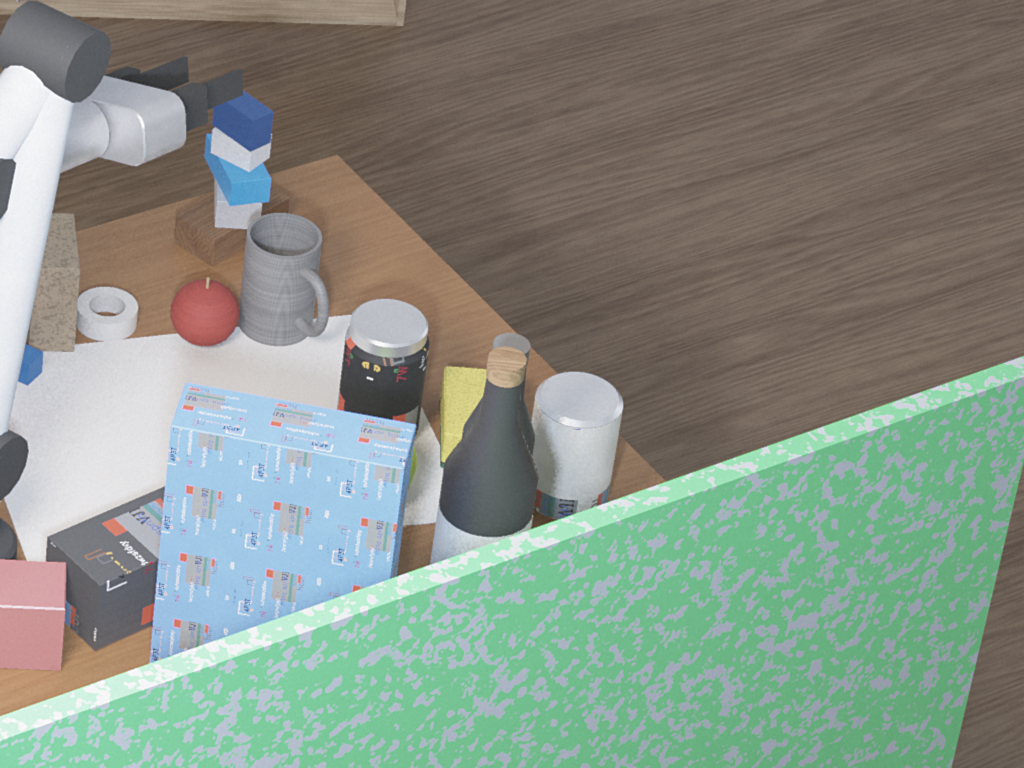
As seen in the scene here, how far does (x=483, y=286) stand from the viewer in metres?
5.169

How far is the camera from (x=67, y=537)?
371.2cm

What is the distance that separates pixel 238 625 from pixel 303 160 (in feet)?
5.756

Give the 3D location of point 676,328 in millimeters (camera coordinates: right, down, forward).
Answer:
(184, -62, 5148)

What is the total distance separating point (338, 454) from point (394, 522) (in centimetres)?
7.3

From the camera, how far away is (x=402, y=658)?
3244 mm

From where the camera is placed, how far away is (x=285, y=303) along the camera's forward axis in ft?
13.213

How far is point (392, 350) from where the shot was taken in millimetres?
3887

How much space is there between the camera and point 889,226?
534.9cm

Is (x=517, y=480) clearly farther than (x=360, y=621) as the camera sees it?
Yes

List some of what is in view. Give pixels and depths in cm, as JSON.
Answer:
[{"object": "can", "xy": [574, 442], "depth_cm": 385.6}]

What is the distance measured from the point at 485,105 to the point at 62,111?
1935mm

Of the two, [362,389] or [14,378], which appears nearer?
[14,378]

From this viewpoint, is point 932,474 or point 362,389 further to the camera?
point 362,389

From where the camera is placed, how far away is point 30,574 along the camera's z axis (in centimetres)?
368.0

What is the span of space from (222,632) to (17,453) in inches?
9.00

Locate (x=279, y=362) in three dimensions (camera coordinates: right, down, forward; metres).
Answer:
(-0.204, -0.019, 4.038)

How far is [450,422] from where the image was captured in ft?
12.917
